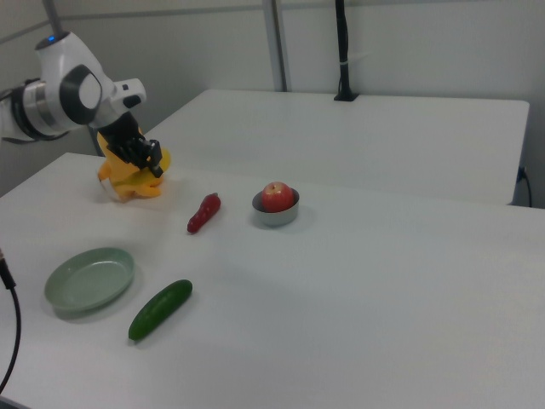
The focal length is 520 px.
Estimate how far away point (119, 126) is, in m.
1.026
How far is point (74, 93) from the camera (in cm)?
86.8
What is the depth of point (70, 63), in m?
0.895
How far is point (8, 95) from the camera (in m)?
0.897
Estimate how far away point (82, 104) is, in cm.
87.7
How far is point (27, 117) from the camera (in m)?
0.880
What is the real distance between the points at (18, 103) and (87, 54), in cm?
14.9
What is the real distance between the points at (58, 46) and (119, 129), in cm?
19.6
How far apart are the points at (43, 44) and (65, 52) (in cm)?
4.8
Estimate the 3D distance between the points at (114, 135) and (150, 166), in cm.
11.8
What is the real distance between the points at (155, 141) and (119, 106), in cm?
10.9
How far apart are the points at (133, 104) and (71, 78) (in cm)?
15.0
